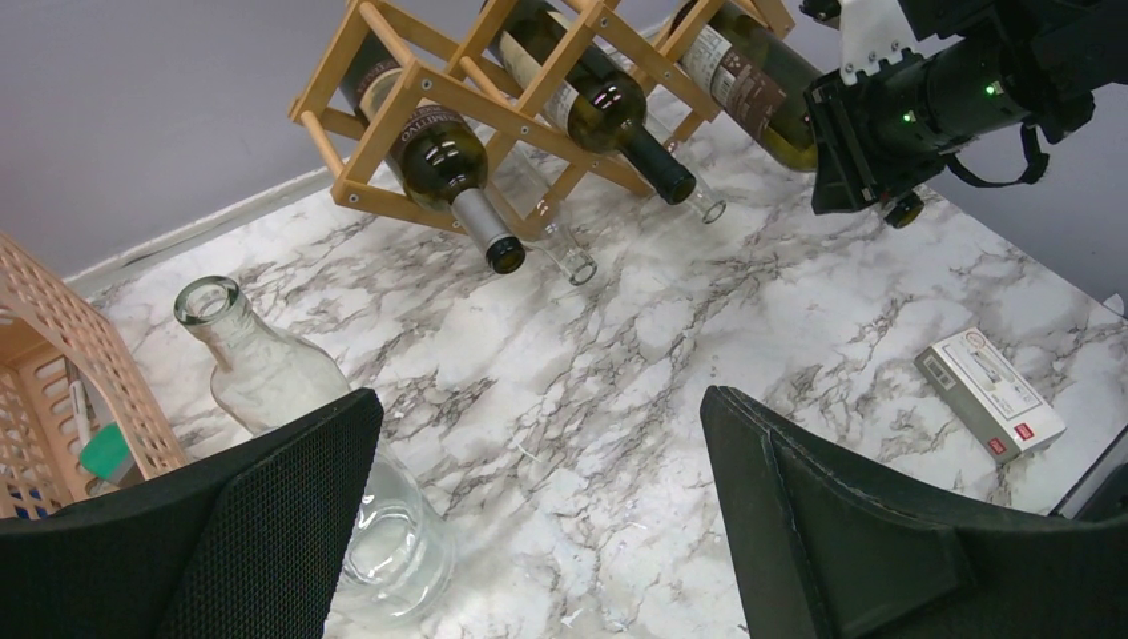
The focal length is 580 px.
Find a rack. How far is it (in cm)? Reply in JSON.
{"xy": [467, 63], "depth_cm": 52.9}
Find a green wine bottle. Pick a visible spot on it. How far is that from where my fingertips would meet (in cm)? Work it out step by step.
Where the fingertips would meet: at (541, 399), depth ≈ 14.9 cm
Green wine bottle: at (741, 65), depth ≈ 49.4 cm
Ahead = object depth - fingertip depth = 49.4 - 14.9 = 34.5 cm
Right of the fingertips ≈ 15.6 cm
Down from the fingertips ≈ -24.3 cm
Distance = √(ahead² + right² + down²) = √(34.5² + 15.6² + (-24.3)²) = 45.0 cm
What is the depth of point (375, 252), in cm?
61.3
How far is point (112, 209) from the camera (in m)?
0.578
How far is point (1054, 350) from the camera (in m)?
0.560
